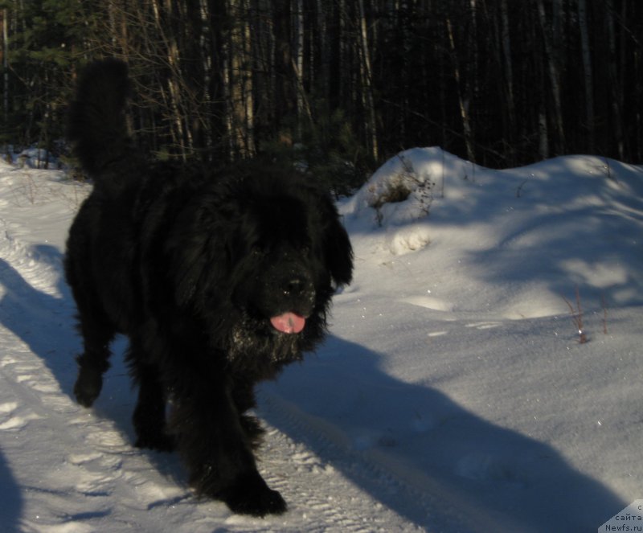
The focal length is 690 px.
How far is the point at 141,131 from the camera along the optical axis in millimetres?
13539

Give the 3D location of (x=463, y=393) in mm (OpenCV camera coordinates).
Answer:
(836, 749, 4074)

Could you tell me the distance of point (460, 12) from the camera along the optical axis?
16.7m

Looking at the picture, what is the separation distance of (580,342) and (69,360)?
12.5 feet

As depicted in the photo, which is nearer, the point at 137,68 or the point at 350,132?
the point at 350,132

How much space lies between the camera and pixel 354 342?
5422mm

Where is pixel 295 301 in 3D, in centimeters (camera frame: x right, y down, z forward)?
(-11, 15, 302)

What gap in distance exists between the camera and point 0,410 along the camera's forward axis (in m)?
4.06

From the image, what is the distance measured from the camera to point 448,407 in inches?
156

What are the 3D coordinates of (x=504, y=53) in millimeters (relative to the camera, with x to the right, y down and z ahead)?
(4231, -4929, 15992)

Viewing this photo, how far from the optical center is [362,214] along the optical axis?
8.77 meters

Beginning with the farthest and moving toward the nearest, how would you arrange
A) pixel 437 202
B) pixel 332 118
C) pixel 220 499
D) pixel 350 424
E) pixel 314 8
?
pixel 314 8
pixel 332 118
pixel 437 202
pixel 350 424
pixel 220 499

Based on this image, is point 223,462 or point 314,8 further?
point 314,8

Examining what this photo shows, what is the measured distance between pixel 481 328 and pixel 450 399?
4.44 ft

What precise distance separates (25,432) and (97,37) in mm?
11602

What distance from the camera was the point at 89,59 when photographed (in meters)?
14.9

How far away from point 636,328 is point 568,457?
167 centimetres

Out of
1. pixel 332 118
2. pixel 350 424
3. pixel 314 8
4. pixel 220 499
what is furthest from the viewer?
pixel 314 8

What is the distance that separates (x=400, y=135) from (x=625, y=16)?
18.2 ft

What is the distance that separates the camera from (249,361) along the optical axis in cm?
324

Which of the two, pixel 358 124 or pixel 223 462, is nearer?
pixel 223 462

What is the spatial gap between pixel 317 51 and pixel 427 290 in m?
13.9

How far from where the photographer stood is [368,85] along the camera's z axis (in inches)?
549
